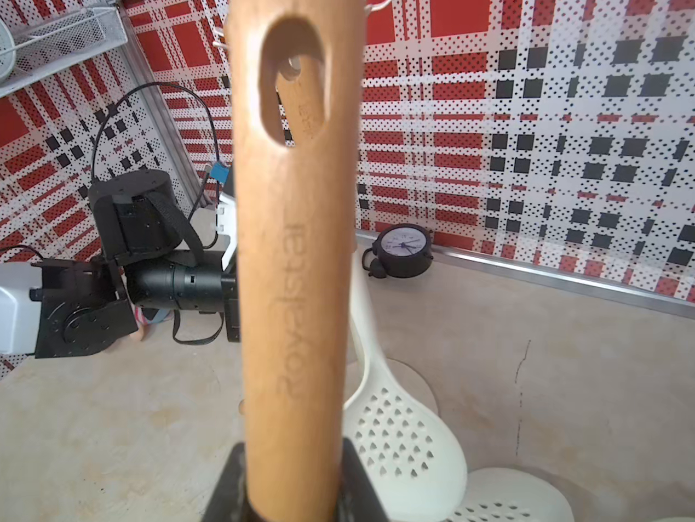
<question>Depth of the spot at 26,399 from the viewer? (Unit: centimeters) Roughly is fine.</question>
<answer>54</answer>
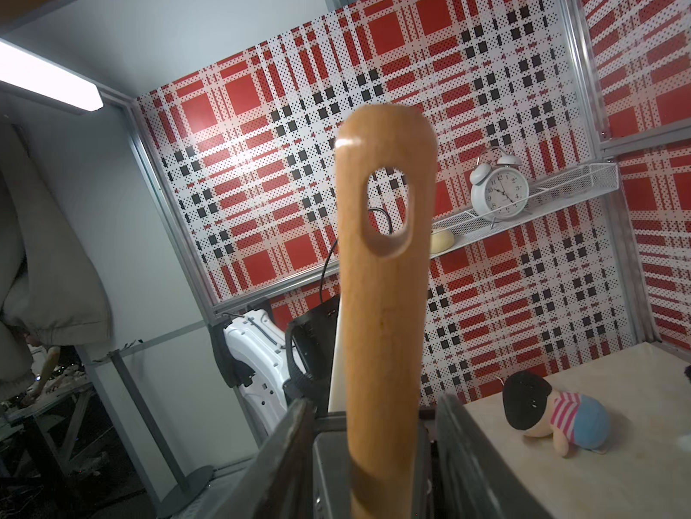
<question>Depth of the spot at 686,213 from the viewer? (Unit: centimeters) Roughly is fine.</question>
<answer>51</answer>
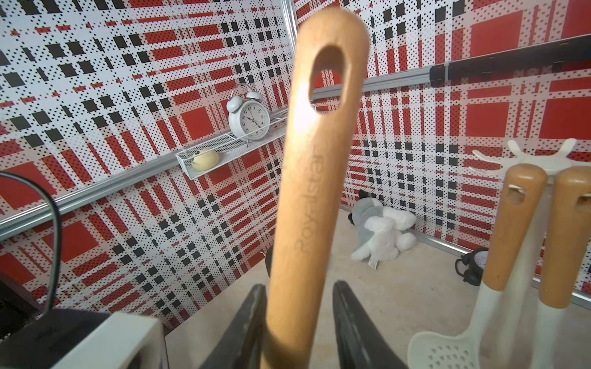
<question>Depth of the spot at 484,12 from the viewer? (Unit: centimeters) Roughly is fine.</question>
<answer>37</answer>
